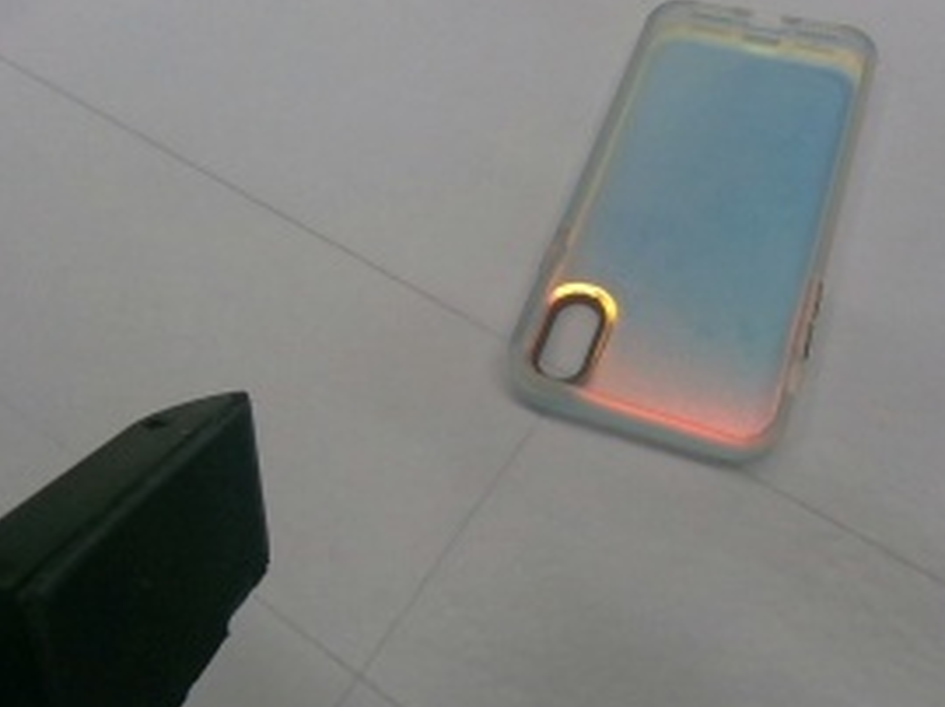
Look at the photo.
Before I do anything, I need to know how wide the phone case is. Tell me briefly.
=> To grasp the phone case, the gripper must open about 78 mm.
Depth reading at the phone case? Tell me briefly.
=> The camera sees the phone case at a depth of 234 mm.
